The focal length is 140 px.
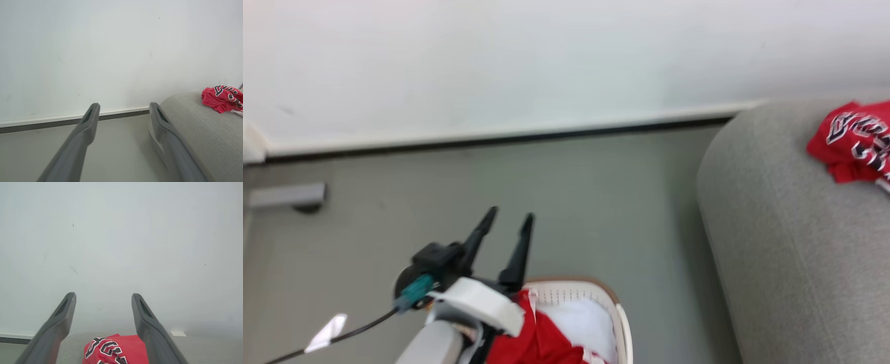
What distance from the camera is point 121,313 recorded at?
0.664 metres

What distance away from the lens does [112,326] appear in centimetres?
69.0

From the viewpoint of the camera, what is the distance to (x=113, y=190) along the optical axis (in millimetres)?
464

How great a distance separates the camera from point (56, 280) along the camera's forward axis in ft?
1.770

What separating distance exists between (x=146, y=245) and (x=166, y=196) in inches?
6.44

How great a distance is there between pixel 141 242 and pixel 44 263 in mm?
366

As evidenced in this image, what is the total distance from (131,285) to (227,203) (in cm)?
44.0

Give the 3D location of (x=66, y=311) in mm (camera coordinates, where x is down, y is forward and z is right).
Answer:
(24, 84, -35)

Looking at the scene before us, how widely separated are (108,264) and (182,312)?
450mm

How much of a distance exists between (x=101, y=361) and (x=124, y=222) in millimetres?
428

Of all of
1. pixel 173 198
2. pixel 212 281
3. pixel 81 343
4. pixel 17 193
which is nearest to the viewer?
pixel 81 343

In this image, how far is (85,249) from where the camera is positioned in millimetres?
516

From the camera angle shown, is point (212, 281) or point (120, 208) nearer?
point (120, 208)

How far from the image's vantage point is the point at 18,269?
1.617 ft

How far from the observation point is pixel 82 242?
19.92 inches

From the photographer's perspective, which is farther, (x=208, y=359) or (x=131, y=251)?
(x=131, y=251)

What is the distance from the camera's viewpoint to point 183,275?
2.075 ft

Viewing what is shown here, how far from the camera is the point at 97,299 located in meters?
0.609

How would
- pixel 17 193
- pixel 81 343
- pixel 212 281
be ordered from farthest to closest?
pixel 212 281, pixel 17 193, pixel 81 343

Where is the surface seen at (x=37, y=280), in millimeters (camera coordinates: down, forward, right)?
(26, 523, -328)

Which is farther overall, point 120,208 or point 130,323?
point 130,323

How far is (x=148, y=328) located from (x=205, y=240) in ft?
1.995

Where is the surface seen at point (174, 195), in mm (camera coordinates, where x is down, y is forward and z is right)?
(-249, 502, 169)
